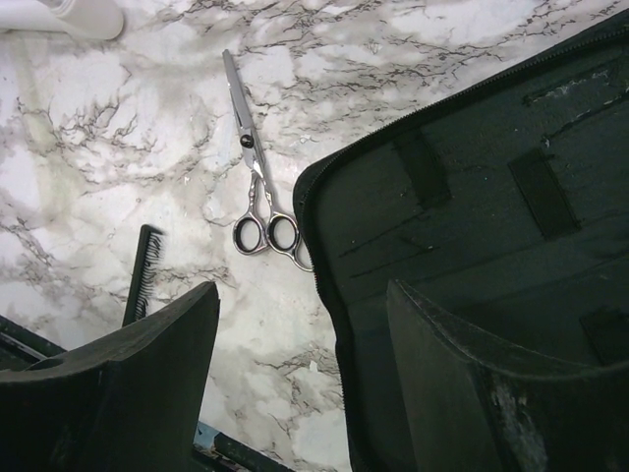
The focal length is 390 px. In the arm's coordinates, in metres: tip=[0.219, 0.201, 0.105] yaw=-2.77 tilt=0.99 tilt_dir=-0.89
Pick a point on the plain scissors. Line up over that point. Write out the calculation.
Plain scissors: at (250, 142)
Where the gripper would land: (367, 278)
Error right in the picture ≈ -0.080 m
Error up in the picture ≈ 0.090 m
Picture right, in the arm's axes = (cos(yaw), sin(yaw)) = (cos(-2.77), sin(-2.77)) = (-0.932, -0.363)
Picture up, in the arm's axes = (-sin(yaw), cos(yaw)) = (0.363, -0.932)
Move = error right × picture right + error up × picture up = -0.080 × (-0.932, -0.363) + 0.090 × (0.363, -0.932) = (0.107, -0.055) m
New position = tip + move = (0.219, 0.201) + (0.107, -0.055) = (0.326, 0.146) m
Distance to move = √(0.107² + (-0.055)²) = 0.120 m
Lined up to begin with (within 0.02 m)? 0.120 ≥ 0.02, so no
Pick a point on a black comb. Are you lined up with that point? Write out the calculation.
Black comb: at (151, 238)
Where the gripper would land: (367, 278)
Error right in the picture ≈ -0.179 m
Error up in the picture ≈ 0.029 m
Picture right, in the arm's axes = (cos(yaw), sin(yaw)) = (cos(-2.77), sin(-2.77)) = (-0.932, -0.363)
Picture up, in the arm's axes = (-sin(yaw), cos(yaw)) = (0.363, -0.932)
Move = error right × picture right + error up × picture up = -0.179 × (-0.932, -0.363) + 0.029 × (0.363, -0.932) = (0.177, 0.038) m
New position = tip + move = (0.219, 0.201) + (0.177, 0.038) = (0.396, 0.239) m
Distance to move = √(0.177² + 0.038²) = 0.181 m
Lined up (within 0.02 m)? 0.181 ≥ 0.02, so no
